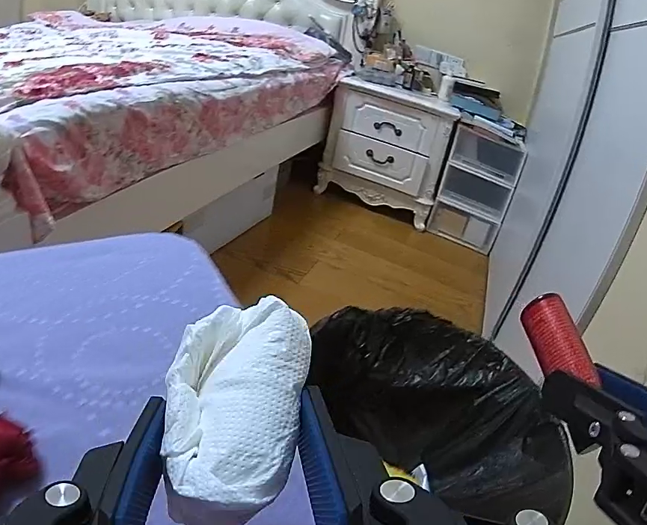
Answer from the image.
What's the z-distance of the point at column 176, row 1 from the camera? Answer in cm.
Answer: 227 centimeters from the camera.
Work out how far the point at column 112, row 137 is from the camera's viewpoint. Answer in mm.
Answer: 801 millimeters or so.
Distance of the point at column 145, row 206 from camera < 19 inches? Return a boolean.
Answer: False
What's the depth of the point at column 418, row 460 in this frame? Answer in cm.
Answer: 42 centimeters, roughly.
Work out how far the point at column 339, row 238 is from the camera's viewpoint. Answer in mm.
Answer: 1826 millimeters.
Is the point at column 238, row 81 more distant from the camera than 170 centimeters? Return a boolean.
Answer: False
